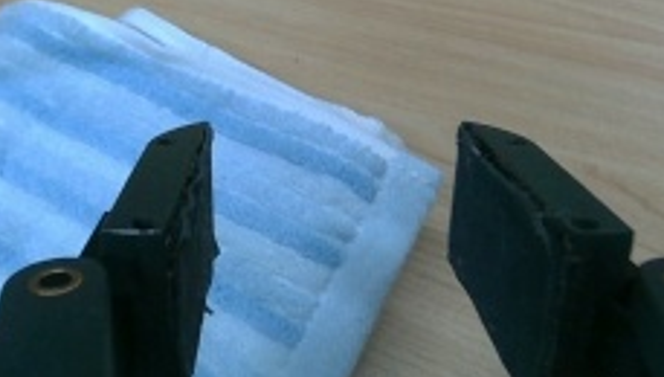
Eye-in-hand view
Prompt: The spot at pixel (578, 317) and the spot at pixel (285, 175): which is further from the camera?
Response: the spot at pixel (285, 175)

Prompt: What's the depth of the towel at (27, 221) in this frame? Round it.
Response: approx. 14 centimetres

Prompt: How much more distant than the spot at pixel (558, 242) is the spot at pixel (346, 65)? Round it.
Response: approx. 12 centimetres

Prompt: Is distance camera to the spot at pixel (323, 79) smaller than 10 centimetres?
Response: no

Prompt: Please verify whether the lens is less than 40 centimetres from the spot at pixel (595, 120).
Response: yes

